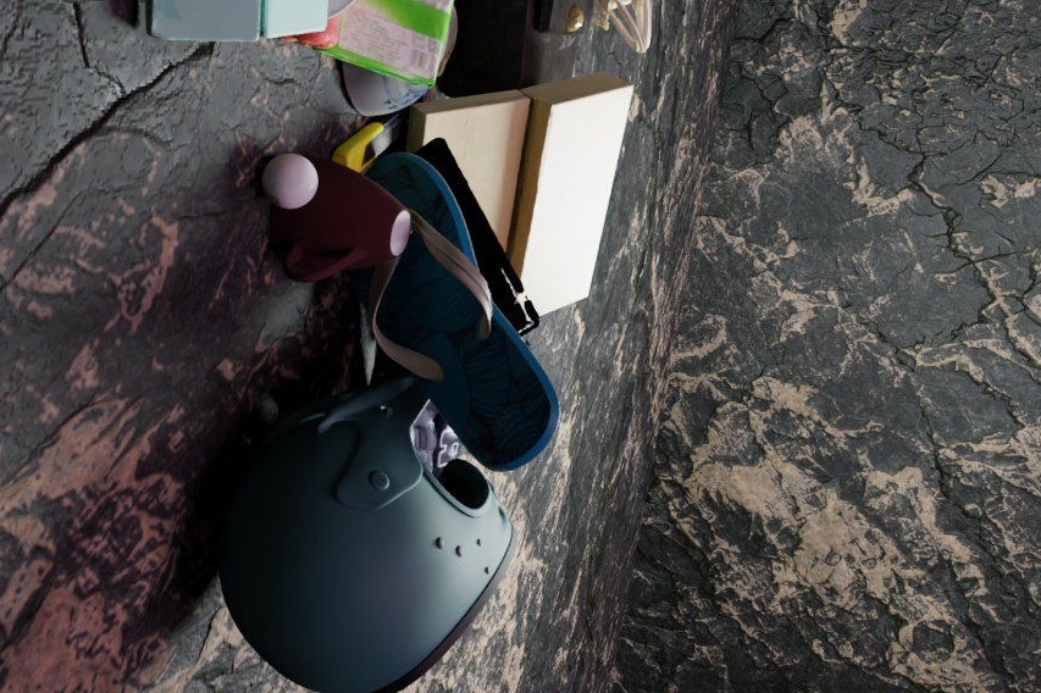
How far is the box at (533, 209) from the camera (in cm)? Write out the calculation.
Edges: (541, 84), (542, 316)
Physical size parallel to the image plane: about 22.8 cm
Apparent size = sqrt((542 - 541)^2 + (316 - 84)^2) = 232 px
Focal length: about 1120 px
Distance from the camera = focal length * physical size / apparent size = 1120 * 22.8 / 232 = 110.1 cm
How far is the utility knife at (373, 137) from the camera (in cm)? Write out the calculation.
Edges: (337, 163), (403, 111)
Physical size parallel to the image plane: about 7.4 cm
Apparent size = sqrt((403 - 337)^2 + (163 - 111)^2) = 84 px
Distance from the camera = focal length * physical size / apparent size = 1120 * 7.4 / 84 = 98.7 cm
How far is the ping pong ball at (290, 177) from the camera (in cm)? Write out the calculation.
Edges: (261, 182), (319, 182)
Physical size parallel to the image plane: about 4.2 cm
Apparent size = 319 - 261 = 58 px
Distance from the camera = focal length * physical size / apparent size = 1120 * 4.2 / 58 = 81.1 cm
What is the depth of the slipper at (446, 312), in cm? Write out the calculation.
Edges: (370, 167), (525, 465)
Physical size parallel to the image plane: about 26.4 cm
Apparent size = sqrt((525 - 370)^2 + (465 - 167)^2) = 336 px
Distance from the camera = focal length * physical size / apparent size = 1120 * 26.4 / 336 = 88.0 cm
